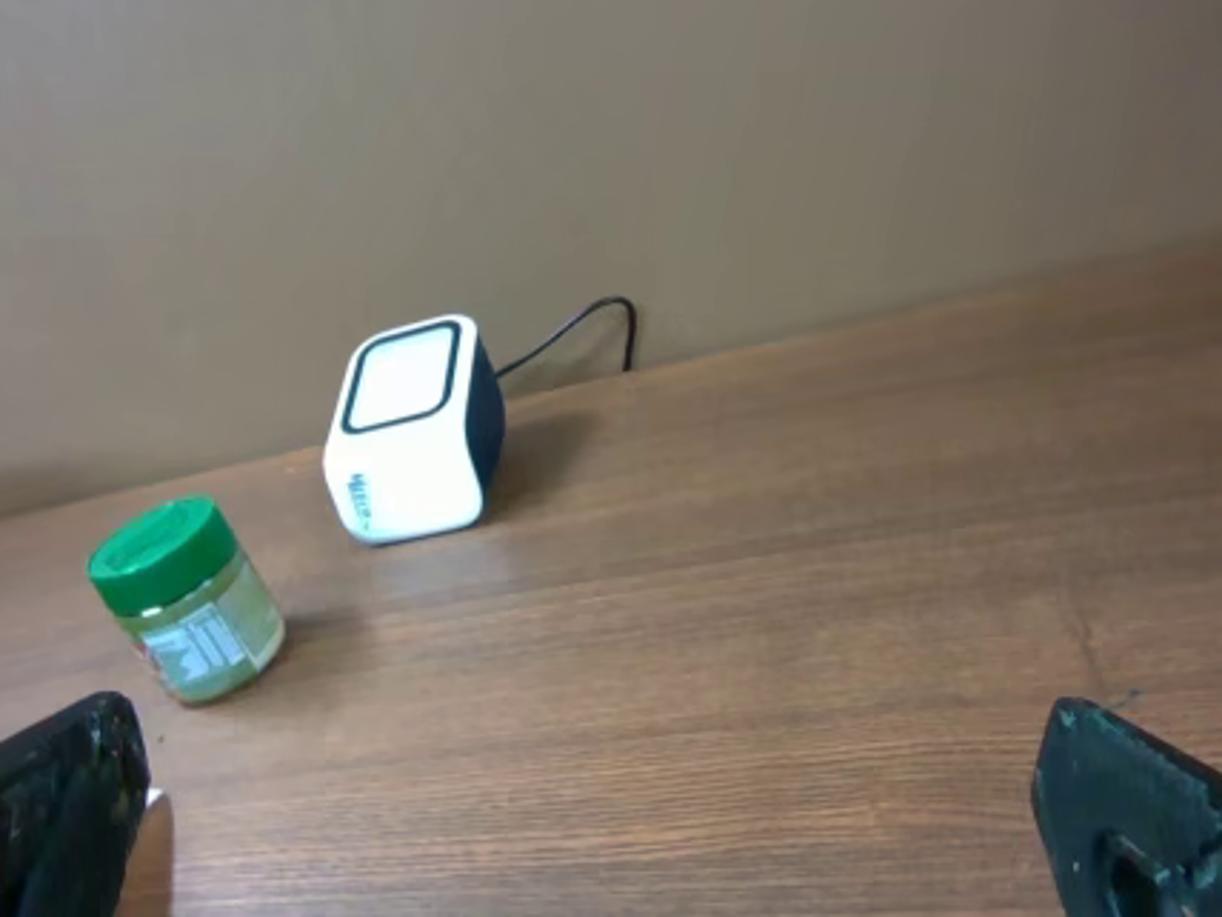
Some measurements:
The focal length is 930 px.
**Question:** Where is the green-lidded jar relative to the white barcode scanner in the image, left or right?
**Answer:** left

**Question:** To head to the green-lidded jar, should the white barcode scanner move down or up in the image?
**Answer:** down

